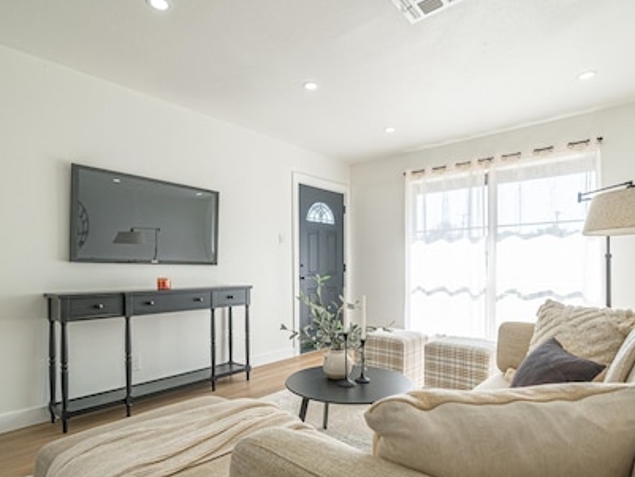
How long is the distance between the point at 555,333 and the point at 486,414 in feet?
4.93

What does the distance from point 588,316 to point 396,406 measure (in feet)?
5.50

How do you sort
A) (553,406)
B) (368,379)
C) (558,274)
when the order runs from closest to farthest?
(553,406) < (368,379) < (558,274)

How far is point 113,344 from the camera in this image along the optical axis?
117 inches

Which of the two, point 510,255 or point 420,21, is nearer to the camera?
point 420,21

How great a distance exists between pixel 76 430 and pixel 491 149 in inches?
178

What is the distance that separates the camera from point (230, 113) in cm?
368

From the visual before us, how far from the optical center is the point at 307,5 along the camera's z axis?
7.26ft

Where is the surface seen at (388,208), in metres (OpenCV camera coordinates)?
(0.94, -0.38, 5.05)

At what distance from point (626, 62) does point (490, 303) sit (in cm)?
236

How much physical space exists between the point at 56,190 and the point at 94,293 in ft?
2.72

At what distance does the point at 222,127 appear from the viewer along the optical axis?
389 centimetres

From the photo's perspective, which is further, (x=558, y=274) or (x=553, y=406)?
(x=558, y=274)

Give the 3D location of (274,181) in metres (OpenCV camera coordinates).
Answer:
(-0.49, -0.63, 4.41)

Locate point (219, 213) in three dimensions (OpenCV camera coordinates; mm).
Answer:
(-969, -236, 3805)

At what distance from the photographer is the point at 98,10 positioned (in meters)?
2.25

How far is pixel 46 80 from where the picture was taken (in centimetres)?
278

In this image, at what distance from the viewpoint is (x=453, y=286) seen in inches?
172

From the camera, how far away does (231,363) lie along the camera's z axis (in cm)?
357

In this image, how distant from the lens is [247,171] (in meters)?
4.12

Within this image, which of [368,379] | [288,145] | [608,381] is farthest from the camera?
[288,145]

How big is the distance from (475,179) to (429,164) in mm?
633

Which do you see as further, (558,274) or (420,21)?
(558,274)
